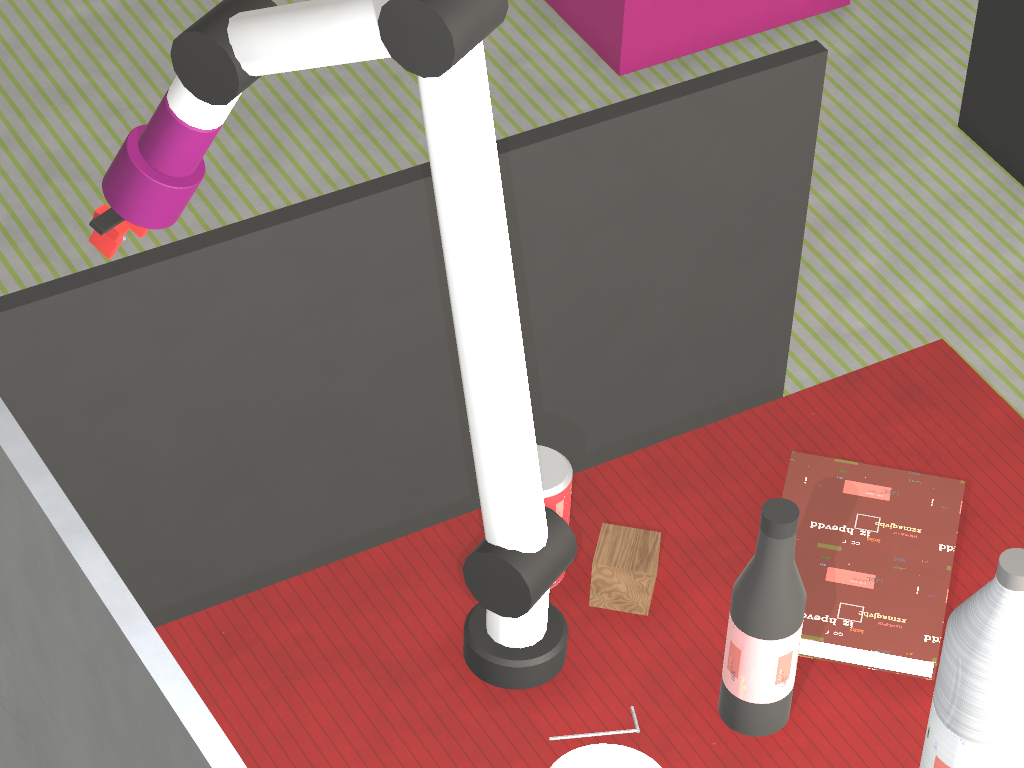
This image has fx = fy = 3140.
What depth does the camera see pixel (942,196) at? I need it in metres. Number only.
4.49

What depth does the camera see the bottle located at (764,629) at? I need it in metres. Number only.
2.52

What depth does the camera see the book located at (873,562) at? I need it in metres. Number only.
2.73

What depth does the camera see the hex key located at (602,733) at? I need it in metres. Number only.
2.60

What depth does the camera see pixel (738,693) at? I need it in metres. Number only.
2.58

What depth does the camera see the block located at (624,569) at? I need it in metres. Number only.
2.67

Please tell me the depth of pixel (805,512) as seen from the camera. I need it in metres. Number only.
2.78

